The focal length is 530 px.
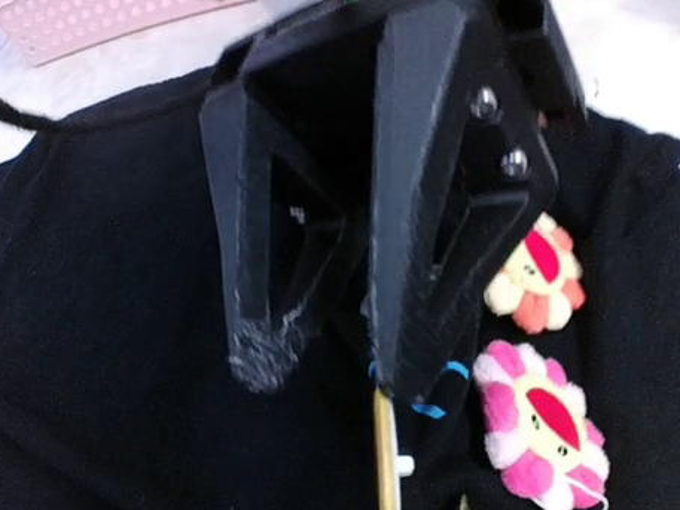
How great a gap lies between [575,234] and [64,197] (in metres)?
0.310

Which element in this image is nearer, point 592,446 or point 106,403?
point 592,446

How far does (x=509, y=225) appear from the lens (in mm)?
120

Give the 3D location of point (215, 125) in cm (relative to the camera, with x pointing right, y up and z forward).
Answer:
(-3.3, 3.4, 13.5)

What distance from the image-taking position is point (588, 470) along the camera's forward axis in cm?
15.9

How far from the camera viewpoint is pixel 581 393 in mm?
187

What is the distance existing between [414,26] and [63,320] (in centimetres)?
25.2

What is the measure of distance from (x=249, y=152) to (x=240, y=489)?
5.83 inches

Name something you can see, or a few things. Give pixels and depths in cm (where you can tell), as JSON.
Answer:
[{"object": "flat yellow brooch", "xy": [386, 473]}, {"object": "cloth", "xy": [85, 373], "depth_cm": 24.7}, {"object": "pink badge", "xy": [545, 427], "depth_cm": 16.3}]

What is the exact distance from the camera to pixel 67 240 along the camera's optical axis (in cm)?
29.8

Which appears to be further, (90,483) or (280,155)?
(90,483)

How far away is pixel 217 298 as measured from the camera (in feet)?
0.835

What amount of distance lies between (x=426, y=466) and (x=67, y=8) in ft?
1.490

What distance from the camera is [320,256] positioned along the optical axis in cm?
13.6

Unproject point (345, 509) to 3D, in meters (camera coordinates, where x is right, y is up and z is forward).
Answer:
(0.001, -0.100, 0.191)

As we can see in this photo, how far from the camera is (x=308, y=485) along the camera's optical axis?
20.0cm

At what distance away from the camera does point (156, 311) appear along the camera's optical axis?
258mm

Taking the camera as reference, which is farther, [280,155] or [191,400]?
[191,400]
